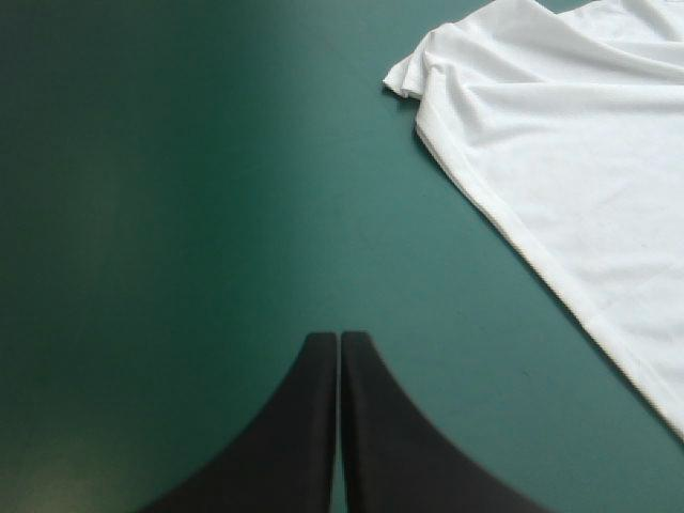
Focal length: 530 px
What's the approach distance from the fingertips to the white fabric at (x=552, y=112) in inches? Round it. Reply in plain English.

In the pointing direction, the distance still to close between the jaws and the white fabric is 16 in.

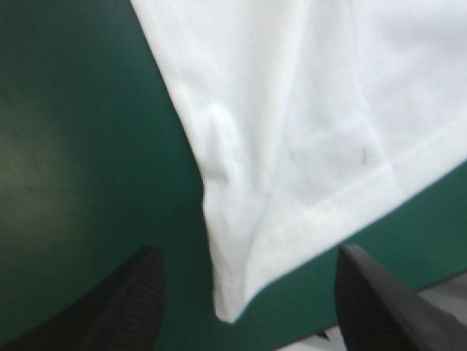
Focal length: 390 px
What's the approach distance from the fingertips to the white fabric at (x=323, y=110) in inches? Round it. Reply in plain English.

In the pointing direction, the distance still to close between the jaws and the white fabric is 3 in.

